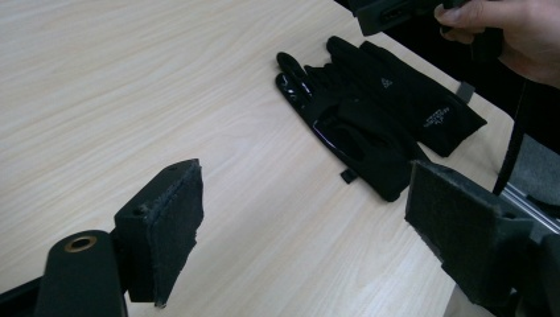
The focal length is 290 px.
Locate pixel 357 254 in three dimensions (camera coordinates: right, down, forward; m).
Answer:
(0.067, 0.083, 0.250)

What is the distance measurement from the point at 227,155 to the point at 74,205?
13.0 centimetres

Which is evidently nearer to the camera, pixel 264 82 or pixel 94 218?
pixel 94 218

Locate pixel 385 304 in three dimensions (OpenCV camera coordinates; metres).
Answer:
(0.085, 0.118, 0.231)

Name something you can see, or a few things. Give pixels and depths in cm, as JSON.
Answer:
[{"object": "gloves", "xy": [370, 111], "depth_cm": 33.3}]

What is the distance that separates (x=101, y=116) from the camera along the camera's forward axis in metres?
0.27

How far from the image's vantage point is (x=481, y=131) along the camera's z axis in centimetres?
37.7

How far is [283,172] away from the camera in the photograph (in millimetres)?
280

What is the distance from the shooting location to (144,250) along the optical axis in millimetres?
67

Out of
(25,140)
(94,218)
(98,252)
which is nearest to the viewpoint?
(98,252)

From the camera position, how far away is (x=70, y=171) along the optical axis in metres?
0.24

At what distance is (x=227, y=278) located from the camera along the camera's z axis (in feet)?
0.72

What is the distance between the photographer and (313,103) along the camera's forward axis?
320mm

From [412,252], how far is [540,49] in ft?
0.67

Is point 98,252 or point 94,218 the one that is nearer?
point 98,252

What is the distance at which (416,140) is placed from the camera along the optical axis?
0.34 metres

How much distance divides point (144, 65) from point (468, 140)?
400mm

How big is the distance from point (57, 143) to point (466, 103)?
1.594 feet
